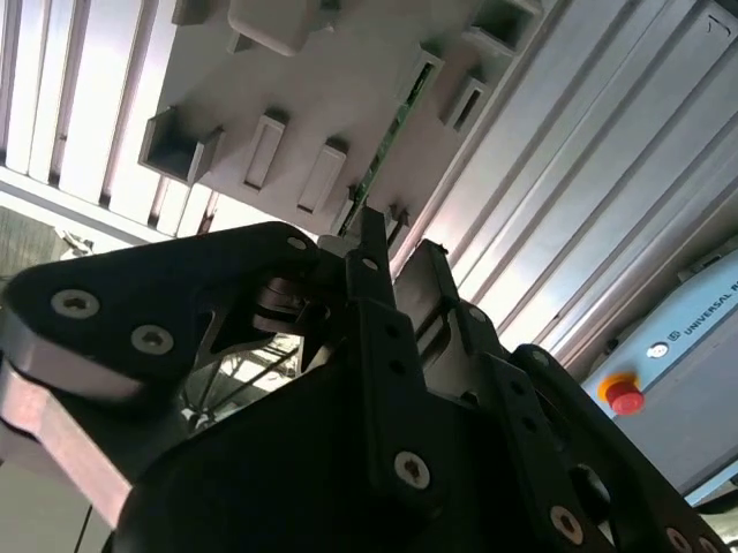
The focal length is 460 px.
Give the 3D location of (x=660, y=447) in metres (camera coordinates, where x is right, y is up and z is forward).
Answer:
(0.299, -0.178, 0.461)

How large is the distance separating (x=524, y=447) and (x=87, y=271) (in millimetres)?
82

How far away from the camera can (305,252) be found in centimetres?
11.3

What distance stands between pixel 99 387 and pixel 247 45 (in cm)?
27.8

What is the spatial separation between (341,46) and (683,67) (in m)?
0.234

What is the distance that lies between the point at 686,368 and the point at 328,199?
348 mm

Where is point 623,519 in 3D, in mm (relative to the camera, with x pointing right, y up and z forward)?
(50, -48, 88)

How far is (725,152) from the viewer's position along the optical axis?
338 millimetres

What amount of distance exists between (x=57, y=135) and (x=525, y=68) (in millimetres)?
348

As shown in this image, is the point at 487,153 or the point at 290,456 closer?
the point at 290,456

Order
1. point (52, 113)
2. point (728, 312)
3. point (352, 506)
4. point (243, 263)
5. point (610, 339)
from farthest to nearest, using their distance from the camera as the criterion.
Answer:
point (610, 339) → point (728, 312) → point (52, 113) → point (243, 263) → point (352, 506)

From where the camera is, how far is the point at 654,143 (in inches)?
13.23

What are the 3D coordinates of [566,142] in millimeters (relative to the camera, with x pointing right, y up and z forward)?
(148, 97, 337)

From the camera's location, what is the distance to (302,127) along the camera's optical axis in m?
0.327

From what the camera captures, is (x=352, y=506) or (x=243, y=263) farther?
(x=243, y=263)

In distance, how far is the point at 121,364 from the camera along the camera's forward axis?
6.6cm

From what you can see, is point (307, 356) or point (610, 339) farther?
point (610, 339)

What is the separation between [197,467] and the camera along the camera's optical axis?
6.0cm

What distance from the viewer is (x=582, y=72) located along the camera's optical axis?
312mm

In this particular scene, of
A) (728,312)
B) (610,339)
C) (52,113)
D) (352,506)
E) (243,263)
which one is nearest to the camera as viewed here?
(352,506)

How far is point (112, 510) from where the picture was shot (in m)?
0.066

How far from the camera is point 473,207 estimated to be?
36.5 centimetres

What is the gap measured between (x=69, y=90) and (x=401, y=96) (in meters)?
0.238
